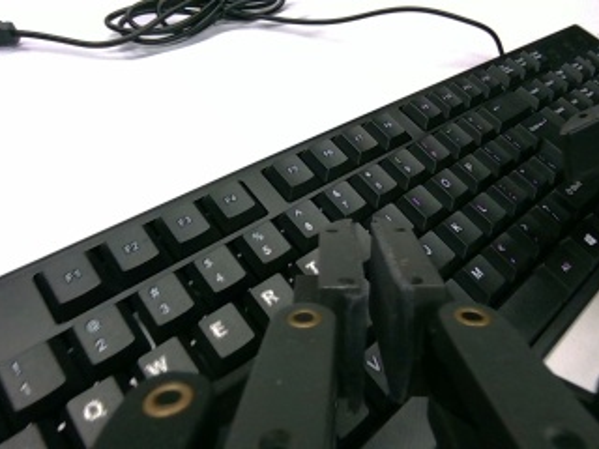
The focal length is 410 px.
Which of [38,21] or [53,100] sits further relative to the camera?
[38,21]

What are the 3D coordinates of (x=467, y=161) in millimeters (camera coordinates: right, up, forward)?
(79, 30, 186)

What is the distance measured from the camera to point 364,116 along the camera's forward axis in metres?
0.20

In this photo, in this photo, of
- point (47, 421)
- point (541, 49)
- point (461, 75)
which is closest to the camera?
point (47, 421)

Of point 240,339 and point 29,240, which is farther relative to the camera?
point 29,240

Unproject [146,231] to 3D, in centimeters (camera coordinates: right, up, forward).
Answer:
(-5.2, -0.2, 14.3)

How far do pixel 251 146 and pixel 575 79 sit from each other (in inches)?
8.37

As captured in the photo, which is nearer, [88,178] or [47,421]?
[47,421]

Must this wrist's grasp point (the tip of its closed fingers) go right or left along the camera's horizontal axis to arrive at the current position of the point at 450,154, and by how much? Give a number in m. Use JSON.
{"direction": "right", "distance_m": 0.053}

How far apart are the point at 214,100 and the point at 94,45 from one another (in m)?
0.07

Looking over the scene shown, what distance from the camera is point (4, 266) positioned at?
15.3 centimetres

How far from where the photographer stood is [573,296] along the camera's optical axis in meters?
0.16

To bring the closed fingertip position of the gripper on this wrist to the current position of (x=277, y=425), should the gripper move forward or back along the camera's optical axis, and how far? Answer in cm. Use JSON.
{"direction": "back", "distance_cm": 6.8}

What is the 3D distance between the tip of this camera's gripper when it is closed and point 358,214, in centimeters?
5.0

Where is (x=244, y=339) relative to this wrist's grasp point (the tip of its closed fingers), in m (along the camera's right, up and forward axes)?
(-0.035, -0.028, 0.013)

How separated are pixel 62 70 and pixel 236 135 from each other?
0.10 m

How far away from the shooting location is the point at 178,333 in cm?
12.9

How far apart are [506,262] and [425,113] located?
0.09 metres

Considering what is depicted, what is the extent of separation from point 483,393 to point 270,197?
0.12 m

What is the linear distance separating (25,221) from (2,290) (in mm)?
46

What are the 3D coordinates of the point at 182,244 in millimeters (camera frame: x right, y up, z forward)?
(-39, -7, 141)

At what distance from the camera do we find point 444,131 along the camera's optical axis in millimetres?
196

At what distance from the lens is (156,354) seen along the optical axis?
0.12 meters

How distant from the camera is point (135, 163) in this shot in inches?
7.40

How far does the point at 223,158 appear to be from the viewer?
19.7 cm

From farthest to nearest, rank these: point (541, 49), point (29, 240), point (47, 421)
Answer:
1. point (541, 49)
2. point (29, 240)
3. point (47, 421)

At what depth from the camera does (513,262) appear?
6.18 inches
